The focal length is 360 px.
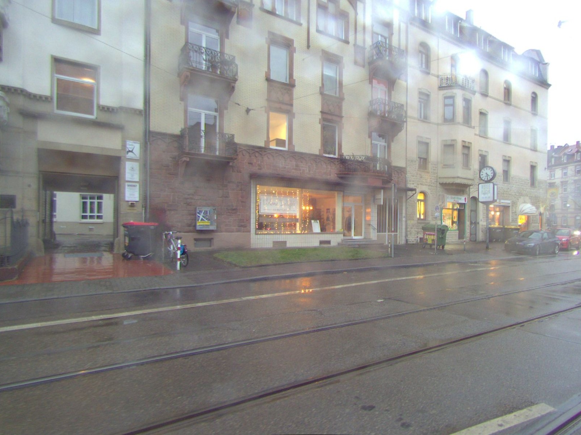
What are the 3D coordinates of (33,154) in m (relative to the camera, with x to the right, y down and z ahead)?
(-9.35, -2.20, 13.77)

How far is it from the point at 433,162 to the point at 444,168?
0.96 metres

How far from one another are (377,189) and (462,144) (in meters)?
9.17

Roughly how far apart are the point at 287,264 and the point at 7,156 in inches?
414

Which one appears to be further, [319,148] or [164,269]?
[319,148]

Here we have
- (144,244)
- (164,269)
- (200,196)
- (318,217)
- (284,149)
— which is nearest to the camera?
(164,269)

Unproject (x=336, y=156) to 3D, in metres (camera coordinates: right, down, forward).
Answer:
(2.76, -3.47, 21.15)

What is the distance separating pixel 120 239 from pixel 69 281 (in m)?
6.54

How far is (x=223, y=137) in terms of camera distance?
17.5 meters

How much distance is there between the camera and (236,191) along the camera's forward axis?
18.0m

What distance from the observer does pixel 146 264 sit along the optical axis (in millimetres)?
10812

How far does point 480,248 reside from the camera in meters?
20.9

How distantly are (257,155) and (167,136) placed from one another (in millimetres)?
4406

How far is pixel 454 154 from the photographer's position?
25.5m

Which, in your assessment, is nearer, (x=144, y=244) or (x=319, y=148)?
(x=144, y=244)

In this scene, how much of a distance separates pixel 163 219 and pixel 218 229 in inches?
166

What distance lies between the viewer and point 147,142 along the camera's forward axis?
52.2 feet

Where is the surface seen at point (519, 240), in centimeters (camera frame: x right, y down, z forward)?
(1386, 132, 2068)

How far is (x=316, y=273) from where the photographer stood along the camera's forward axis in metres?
11.2

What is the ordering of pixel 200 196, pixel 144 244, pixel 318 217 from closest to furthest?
pixel 144 244
pixel 200 196
pixel 318 217

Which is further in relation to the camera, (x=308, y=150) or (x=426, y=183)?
(x=426, y=183)

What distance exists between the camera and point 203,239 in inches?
682

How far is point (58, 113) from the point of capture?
45.8 ft
